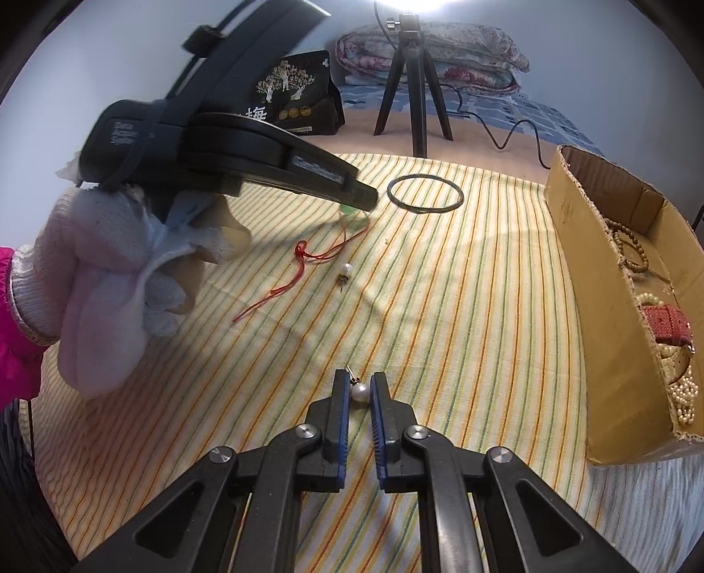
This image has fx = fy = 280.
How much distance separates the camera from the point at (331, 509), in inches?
3.4

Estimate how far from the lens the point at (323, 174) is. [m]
0.108

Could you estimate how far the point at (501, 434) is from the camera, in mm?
100

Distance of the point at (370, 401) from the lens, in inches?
4.2

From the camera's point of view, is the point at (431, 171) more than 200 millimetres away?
Yes

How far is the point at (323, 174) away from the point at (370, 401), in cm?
9.6

